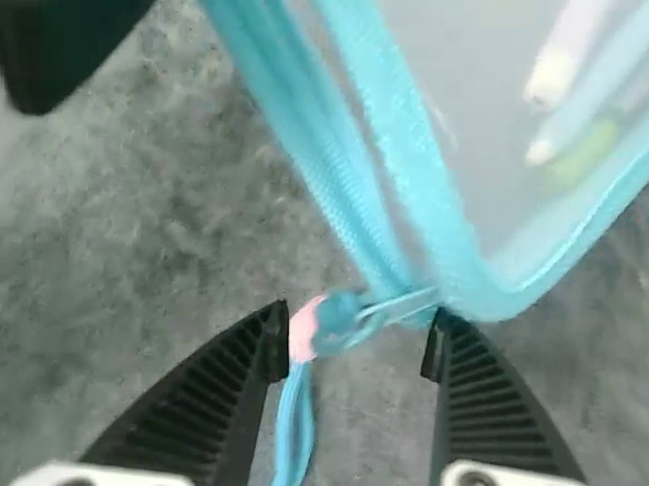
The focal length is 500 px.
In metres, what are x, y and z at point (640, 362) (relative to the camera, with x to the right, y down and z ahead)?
(0.121, 0.046, 0.190)

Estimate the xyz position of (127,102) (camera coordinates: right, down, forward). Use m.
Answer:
(-0.071, -0.051, 0.183)

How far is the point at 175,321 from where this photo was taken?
18.6 cm

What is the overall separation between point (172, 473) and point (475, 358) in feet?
0.214

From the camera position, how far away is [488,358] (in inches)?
4.27

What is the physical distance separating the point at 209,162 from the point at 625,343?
0.171 m

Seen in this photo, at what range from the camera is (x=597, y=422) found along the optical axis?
0.191 metres

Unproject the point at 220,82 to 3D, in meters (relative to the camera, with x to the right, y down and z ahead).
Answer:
(-0.038, -0.059, 0.183)

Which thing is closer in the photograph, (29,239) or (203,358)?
(203,358)

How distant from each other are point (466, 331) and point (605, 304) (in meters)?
0.100

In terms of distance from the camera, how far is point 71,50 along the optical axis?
0.067 m

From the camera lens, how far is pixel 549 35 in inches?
7.31

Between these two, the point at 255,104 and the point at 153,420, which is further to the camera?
the point at 255,104

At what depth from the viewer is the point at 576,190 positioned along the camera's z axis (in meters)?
0.188

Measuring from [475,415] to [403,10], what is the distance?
0.488 ft

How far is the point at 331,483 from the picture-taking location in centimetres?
19.0

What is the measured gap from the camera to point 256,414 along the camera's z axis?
0.106m

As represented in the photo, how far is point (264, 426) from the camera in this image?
0.621 feet

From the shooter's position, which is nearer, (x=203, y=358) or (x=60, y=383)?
(x=203, y=358)

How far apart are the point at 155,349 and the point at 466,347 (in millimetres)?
121
